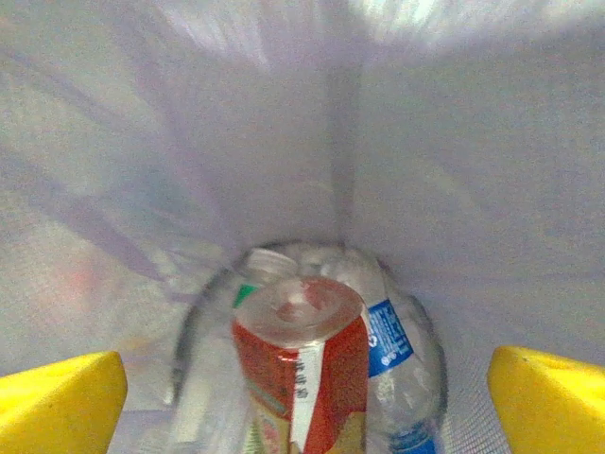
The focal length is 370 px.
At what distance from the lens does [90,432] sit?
0.263 feet

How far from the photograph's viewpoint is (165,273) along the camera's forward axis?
33.2cm

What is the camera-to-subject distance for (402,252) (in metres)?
0.311

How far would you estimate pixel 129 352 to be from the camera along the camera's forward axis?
323 millimetres

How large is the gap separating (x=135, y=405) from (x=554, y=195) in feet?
1.195

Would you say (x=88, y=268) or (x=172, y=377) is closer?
(x=172, y=377)

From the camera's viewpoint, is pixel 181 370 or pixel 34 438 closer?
pixel 34 438

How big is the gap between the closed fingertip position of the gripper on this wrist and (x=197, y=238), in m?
0.261

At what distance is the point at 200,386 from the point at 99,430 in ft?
0.810

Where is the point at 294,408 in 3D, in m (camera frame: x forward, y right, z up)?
(0.183, -0.005, -0.090)

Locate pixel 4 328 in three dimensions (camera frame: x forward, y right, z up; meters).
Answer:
(0.329, -0.269, -0.091)

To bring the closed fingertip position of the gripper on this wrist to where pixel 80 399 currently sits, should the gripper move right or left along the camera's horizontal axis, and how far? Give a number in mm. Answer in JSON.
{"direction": "left", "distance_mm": 48}

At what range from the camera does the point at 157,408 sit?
1.023ft

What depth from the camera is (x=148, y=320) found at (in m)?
0.327

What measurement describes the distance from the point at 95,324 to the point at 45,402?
1.000 ft

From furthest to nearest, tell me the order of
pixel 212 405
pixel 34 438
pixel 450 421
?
pixel 212 405
pixel 450 421
pixel 34 438

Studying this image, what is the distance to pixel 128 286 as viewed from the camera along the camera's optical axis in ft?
1.097

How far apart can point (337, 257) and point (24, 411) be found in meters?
0.264

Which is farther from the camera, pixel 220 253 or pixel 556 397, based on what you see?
pixel 220 253

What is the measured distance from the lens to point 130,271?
1.102ft

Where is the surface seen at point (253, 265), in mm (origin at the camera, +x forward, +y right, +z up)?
(324, -44, -33)

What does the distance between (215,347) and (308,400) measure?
156mm

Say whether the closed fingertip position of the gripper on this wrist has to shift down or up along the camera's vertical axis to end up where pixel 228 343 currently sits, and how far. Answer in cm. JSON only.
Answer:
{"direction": "down", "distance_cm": 6.4}

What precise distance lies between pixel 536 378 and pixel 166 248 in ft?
1.022

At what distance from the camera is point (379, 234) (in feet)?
1.021

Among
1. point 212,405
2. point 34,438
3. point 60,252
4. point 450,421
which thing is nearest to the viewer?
point 34,438

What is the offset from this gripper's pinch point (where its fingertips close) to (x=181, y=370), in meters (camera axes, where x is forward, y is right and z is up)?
(0.222, -0.106, -0.087)
